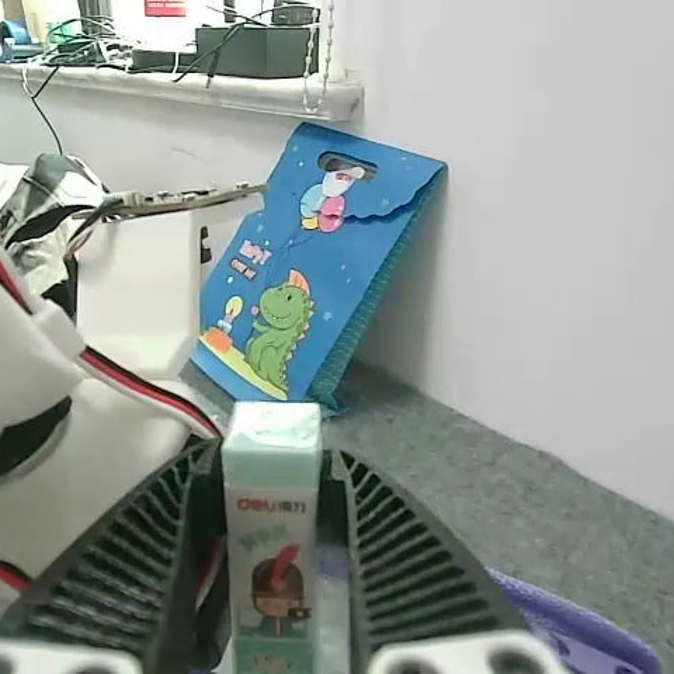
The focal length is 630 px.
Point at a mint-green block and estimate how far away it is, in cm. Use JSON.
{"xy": [271, 549], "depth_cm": 12.1}
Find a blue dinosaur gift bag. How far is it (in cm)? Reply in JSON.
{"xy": [308, 275], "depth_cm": 59.7}
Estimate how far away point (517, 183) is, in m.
0.498
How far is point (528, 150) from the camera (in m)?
0.486
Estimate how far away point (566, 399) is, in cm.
49.9
